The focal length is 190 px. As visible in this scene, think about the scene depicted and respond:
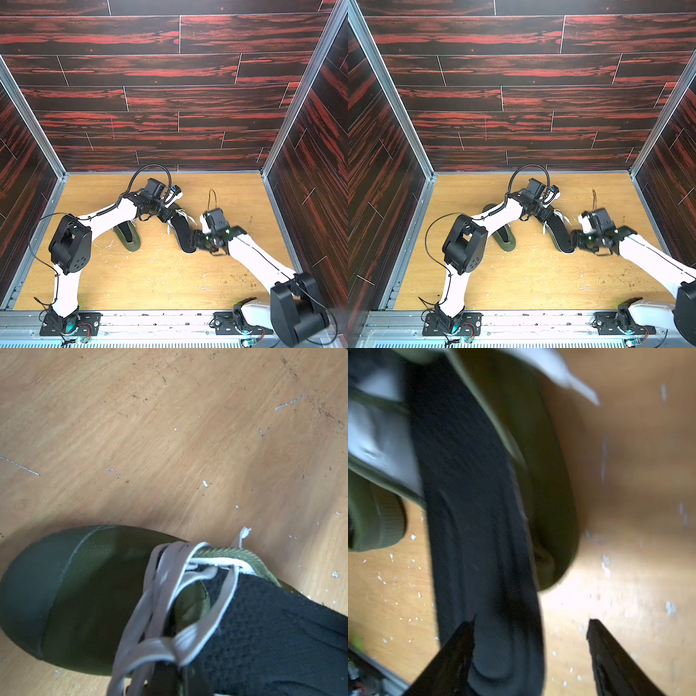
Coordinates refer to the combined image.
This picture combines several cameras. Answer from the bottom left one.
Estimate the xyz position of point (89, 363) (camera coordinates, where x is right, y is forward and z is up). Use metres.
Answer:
(-0.103, 0.236, 0.180)

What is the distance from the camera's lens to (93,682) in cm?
16.4

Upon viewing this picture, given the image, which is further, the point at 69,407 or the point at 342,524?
the point at 342,524

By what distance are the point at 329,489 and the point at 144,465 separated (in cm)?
24.4

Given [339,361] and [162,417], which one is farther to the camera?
[339,361]

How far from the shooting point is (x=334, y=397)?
1.005 ft

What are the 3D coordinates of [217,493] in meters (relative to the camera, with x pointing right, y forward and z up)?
(0.051, 0.227, 0.030)

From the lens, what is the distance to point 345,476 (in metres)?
0.272

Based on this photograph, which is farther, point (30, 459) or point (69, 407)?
point (69, 407)

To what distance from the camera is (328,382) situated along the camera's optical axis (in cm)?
31.2

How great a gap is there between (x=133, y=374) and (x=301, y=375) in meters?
0.257

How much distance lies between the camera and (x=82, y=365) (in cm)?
23.3

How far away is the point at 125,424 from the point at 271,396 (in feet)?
0.699

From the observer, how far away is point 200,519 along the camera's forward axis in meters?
0.216

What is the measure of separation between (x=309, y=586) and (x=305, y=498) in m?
0.102

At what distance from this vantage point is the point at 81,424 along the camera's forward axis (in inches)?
8.49

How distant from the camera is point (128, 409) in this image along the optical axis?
0.757ft

